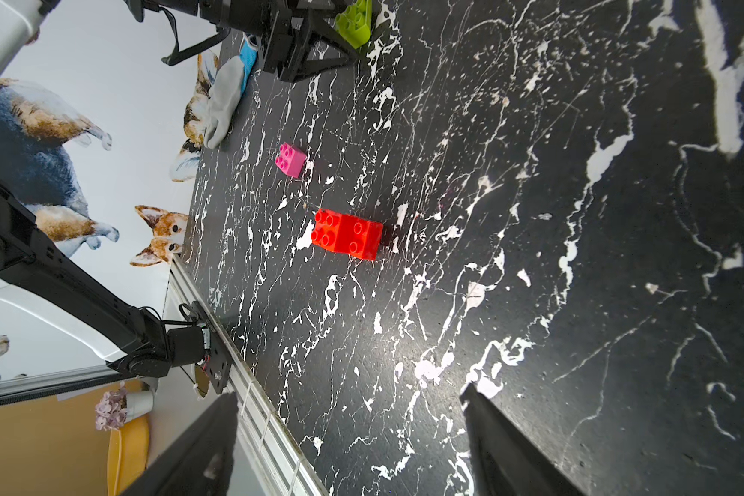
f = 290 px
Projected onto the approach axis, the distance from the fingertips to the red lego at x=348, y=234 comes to 166 mm.
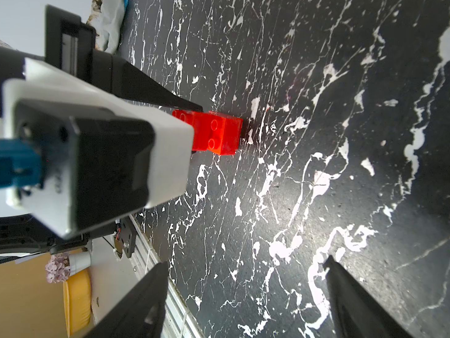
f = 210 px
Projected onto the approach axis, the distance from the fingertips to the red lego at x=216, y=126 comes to 112 mm.
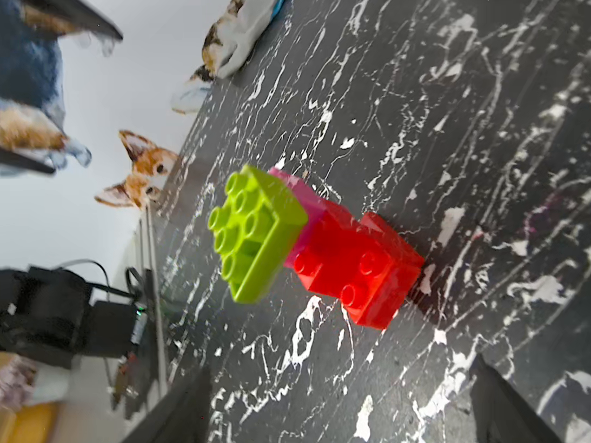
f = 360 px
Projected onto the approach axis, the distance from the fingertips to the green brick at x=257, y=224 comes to 38 mm.
